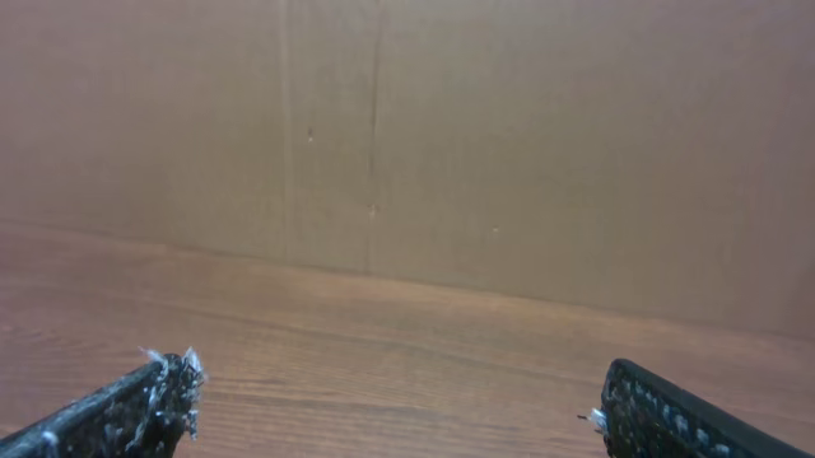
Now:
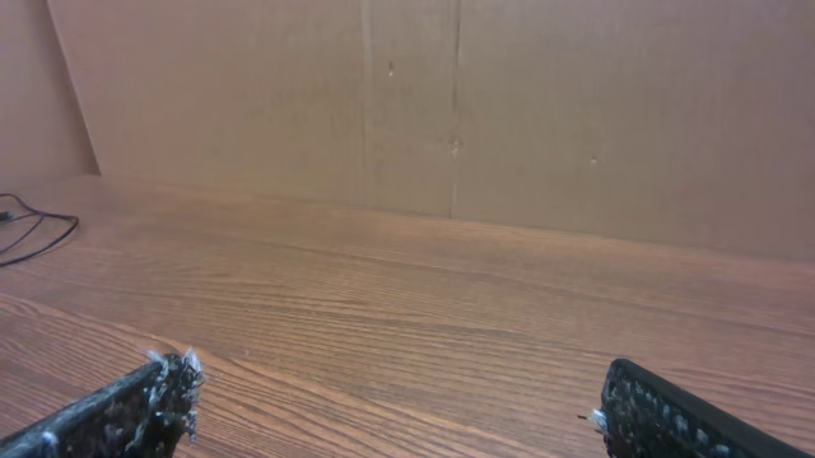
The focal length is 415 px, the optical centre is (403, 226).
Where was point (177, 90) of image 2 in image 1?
[78, 135]
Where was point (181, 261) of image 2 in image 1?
[84, 336]
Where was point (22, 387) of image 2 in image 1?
out of view
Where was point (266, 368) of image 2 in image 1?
out of view
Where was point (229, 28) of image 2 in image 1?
[140, 79]
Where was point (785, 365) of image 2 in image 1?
hidden
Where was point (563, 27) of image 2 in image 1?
[468, 114]
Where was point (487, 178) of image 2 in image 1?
[402, 240]
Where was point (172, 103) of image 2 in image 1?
[72, 147]
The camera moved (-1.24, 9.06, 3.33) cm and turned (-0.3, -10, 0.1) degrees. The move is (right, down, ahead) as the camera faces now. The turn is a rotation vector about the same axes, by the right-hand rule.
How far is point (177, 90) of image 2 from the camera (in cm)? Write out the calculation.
Match in image 1: (78, 135)
Lens distortion: small
With the camera's turn undone = (78, 135) rotated by (0.3, 10, -0.1) degrees = (181, 143)
Parallax in y = 143 − 90 = 53 px
Pixels from centre = 143 − 226 = -83 px
Depth = (focal length × move down − pixels from centre × move ahead) / parallax = (415 × 9.06 − (-83) × 3.33) / 53 = (3759.9 − (-276.39)) / 53 = 4036.29 / 53 = 76.2 cm
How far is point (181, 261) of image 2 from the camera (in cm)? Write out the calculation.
Match in image 1: (84, 336)
Lens distortion: small
With the camera's turn undone = (84, 336) rotated by (0.3, 10, -0.1) degrees = (187, 323)
Parallax in y = 323 − 261 = 62 px
Pixels from centre = 323 − 226 = 97 px
Depth = (focal length × move down − pixels from centre × move ahead) / parallax = (415 × 9.06 − 97 × 3.33) / 62 = (3759.9 − 323.01) / 62 = 3436.89 / 62 = 55.4 cm
